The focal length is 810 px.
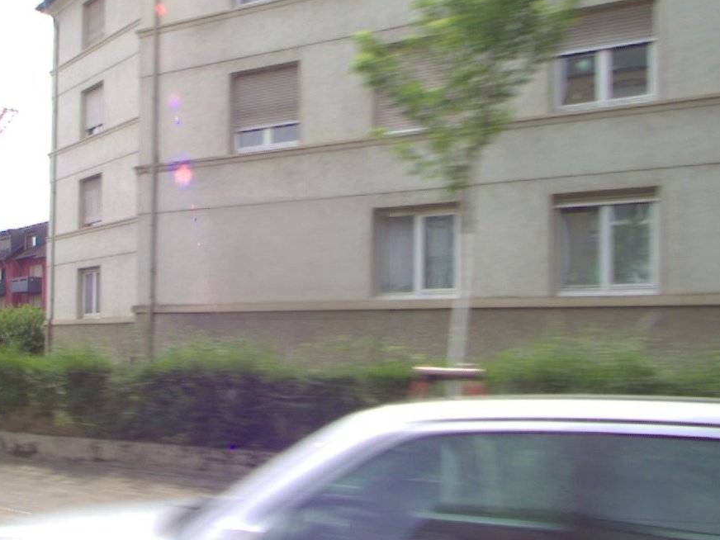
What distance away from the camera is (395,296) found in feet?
51.8

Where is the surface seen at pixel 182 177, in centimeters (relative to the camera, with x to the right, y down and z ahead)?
(-389, -195, 1748)

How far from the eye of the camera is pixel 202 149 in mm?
17346

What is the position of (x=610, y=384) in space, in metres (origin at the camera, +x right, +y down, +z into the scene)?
(2.05, 0.94, 7.31)

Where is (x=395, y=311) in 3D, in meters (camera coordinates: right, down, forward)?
(0.60, 0.76, 15.54)

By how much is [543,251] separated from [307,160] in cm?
482

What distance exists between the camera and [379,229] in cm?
1600

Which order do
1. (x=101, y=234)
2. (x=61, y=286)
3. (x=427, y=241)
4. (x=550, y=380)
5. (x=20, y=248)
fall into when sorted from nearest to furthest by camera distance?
(x=550, y=380), (x=427, y=241), (x=101, y=234), (x=61, y=286), (x=20, y=248)

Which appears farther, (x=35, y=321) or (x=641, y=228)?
(x=35, y=321)

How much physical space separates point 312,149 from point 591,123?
16.4 feet

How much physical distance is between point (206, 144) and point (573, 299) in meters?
8.00

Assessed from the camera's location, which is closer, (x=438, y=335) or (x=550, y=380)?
(x=550, y=380)

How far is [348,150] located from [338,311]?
3024 mm

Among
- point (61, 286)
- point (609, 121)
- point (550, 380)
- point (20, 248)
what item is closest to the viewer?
point (550, 380)

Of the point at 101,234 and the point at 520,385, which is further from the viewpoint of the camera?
the point at 101,234

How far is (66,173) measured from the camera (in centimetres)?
2796

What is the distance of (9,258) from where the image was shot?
73840 millimetres

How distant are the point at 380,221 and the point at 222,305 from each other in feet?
12.1

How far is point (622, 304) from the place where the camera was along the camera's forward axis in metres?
14.2

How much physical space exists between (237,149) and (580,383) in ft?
36.9

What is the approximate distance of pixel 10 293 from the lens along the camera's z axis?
2890 inches

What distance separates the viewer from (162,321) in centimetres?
1734

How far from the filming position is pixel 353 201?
52.6 ft
